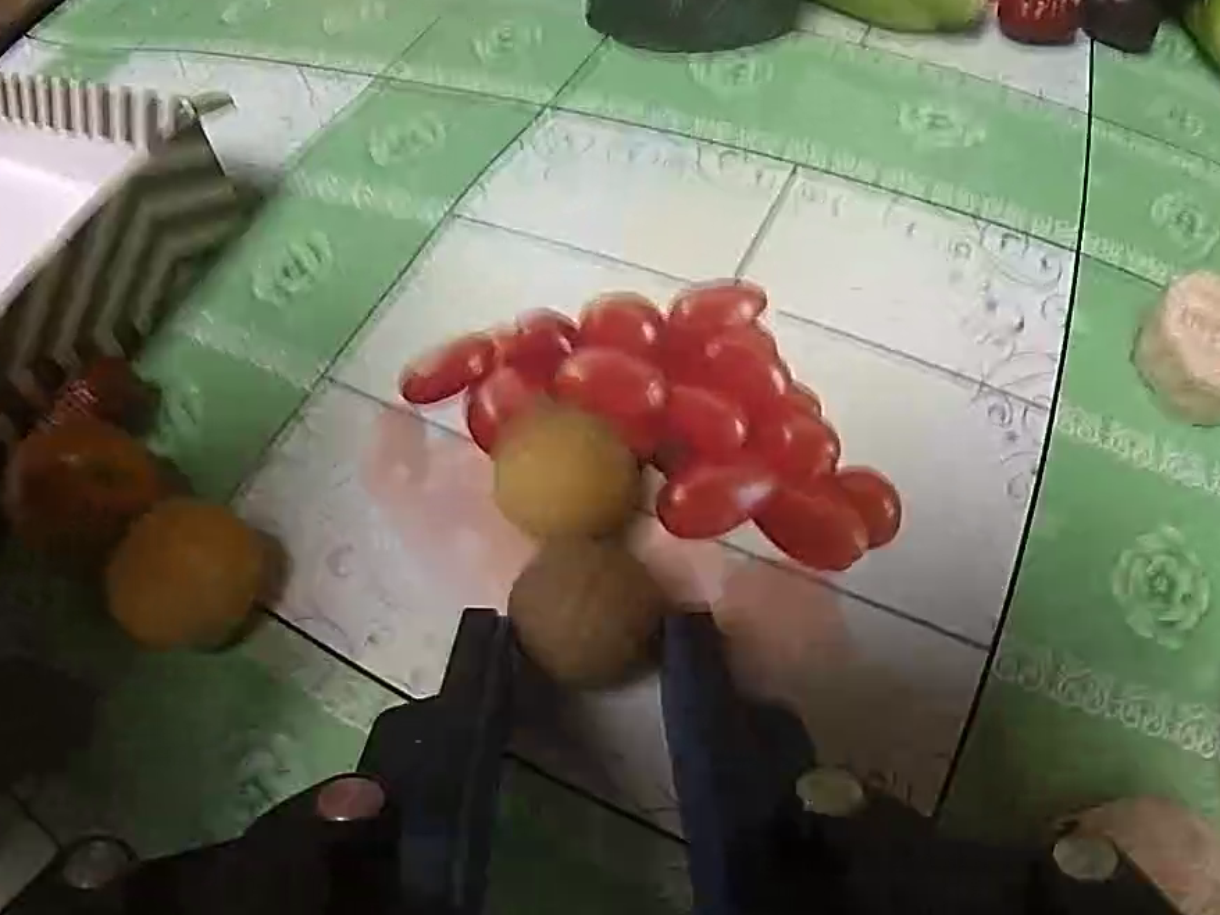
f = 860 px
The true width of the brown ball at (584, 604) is 2cm.
